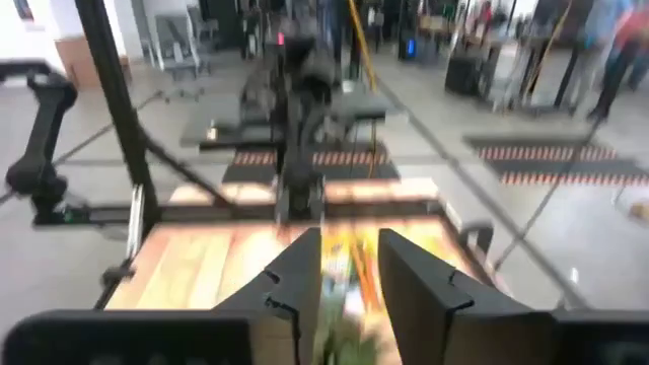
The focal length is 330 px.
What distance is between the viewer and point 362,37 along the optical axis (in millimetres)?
1336

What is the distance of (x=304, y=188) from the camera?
0.80 meters

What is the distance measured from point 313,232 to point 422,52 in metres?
7.24

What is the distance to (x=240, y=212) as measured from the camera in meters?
0.82

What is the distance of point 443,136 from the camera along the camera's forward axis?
3.66 meters

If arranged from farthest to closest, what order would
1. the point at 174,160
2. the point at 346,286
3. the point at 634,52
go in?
the point at 634,52 → the point at 174,160 → the point at 346,286

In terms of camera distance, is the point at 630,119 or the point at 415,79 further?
the point at 415,79

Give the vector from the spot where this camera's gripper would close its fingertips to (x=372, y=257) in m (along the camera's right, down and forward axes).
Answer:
(0.099, 0.134, 0.591)

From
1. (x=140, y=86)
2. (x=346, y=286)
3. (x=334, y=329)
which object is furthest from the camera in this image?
(x=140, y=86)

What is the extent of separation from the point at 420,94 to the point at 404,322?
5.43 metres

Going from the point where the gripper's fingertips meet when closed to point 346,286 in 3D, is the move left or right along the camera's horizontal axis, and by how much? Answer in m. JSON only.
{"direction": "right", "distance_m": 0.038}

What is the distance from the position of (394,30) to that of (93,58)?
6.97m

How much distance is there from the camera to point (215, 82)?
5009mm

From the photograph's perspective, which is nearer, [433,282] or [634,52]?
[433,282]

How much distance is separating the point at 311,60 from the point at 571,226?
2.56 m

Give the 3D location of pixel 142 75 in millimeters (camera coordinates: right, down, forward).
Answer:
(-3023, -1855, 5538)

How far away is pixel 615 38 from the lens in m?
3.92

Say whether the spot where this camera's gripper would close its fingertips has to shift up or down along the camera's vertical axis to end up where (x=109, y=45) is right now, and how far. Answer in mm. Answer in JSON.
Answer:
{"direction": "up", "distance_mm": 277}

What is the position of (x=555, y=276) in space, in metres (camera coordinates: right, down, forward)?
(1.355, 0.527, 1.886)

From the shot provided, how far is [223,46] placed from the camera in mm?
5603

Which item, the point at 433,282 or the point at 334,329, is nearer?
the point at 433,282

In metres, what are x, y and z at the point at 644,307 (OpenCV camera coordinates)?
(1.687, 0.639, 1.708)

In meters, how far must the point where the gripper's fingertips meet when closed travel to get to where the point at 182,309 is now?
0.59

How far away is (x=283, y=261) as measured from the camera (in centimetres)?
7.9

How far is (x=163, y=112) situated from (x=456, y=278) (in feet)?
15.11

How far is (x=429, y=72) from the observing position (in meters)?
6.32

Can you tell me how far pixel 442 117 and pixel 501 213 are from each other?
6.978 feet
